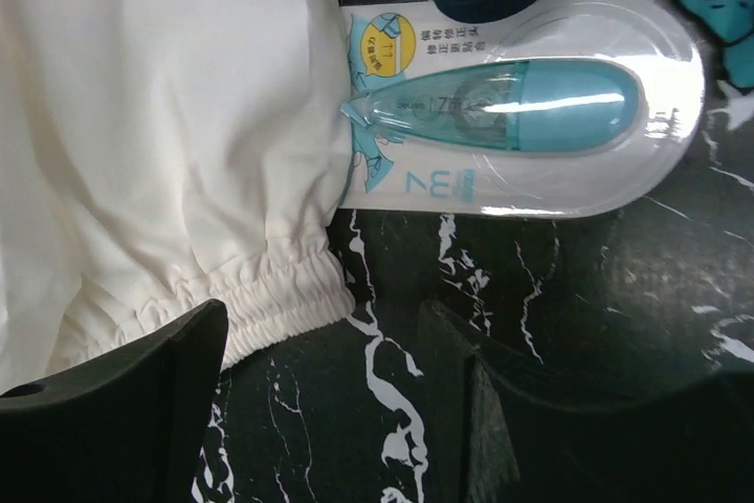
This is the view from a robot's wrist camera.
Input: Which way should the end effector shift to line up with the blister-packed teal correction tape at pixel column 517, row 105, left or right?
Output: Right, that's it.
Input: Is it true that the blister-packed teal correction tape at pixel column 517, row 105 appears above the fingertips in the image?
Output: Yes.
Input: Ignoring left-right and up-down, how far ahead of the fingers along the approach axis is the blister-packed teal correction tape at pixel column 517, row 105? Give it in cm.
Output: Estimated 4 centimetres.
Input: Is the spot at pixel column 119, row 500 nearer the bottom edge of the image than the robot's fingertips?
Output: Yes.
